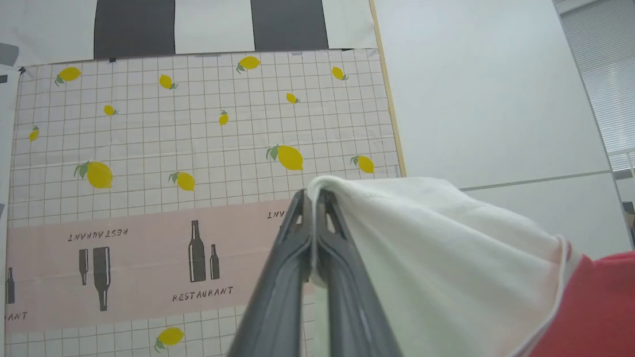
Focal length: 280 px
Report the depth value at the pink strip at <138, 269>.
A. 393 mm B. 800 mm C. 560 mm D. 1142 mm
B
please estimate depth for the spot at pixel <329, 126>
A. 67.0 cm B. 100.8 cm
B
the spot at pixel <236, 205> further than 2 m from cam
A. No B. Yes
A
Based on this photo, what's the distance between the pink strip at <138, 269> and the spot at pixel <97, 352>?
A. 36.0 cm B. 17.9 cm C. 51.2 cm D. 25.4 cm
D
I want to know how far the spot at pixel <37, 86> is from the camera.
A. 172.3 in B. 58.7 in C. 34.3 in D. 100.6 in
C
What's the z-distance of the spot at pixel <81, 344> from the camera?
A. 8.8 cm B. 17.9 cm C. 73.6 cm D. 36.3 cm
C
